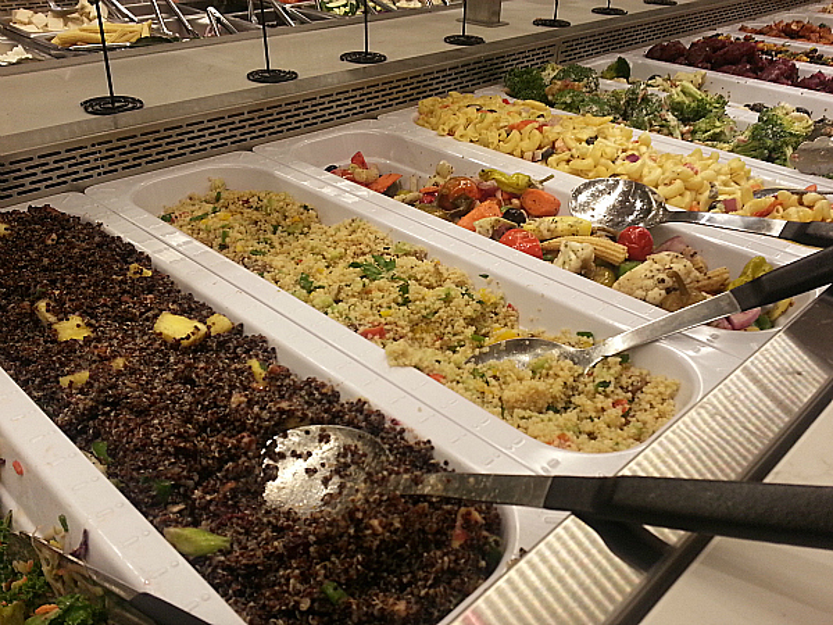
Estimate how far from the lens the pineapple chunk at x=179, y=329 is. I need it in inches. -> 25 inches
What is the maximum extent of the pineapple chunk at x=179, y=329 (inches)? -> 1 inch
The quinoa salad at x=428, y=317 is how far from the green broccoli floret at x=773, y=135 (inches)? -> 16 inches
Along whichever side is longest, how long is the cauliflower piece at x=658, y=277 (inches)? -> 2 inches
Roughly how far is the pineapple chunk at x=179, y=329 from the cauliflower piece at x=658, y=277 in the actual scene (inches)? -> 11 inches
